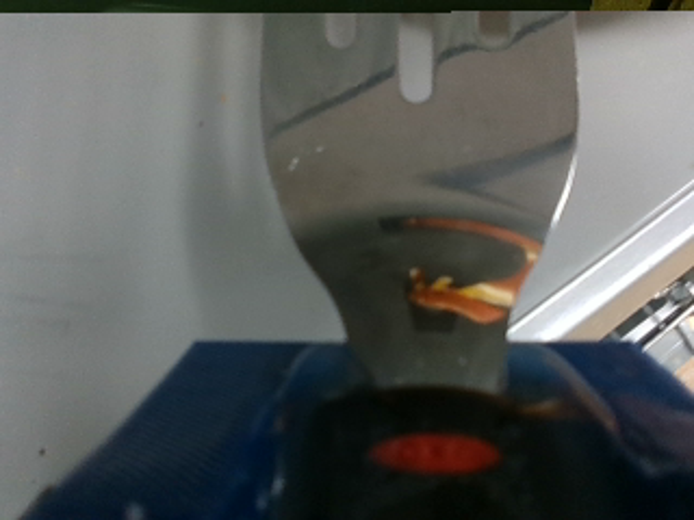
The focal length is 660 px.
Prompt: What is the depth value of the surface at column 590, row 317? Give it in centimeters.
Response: Roughly 15.6 cm.

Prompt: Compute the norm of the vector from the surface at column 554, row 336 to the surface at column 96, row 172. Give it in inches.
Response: It's about 4.6 in.

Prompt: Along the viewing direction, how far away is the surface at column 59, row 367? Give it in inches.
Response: Somewhere near 5.9 in.

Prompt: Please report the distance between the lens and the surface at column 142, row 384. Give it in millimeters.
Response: 149 mm from the camera.

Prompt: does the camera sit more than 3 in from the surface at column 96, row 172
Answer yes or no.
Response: Yes.

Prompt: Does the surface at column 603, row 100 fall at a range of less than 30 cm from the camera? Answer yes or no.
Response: Yes.

